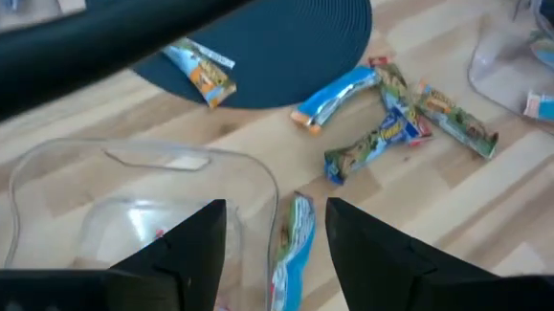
How far must the arm move sideways so the gripper is aligned with the blue-ended chewy bar near (317, 109) (cm)?
6.4cm right
Is the blue-ended chewy bar near (317, 109) still farther away than 10cm along the line the tool tip is pointing? True or false?
True
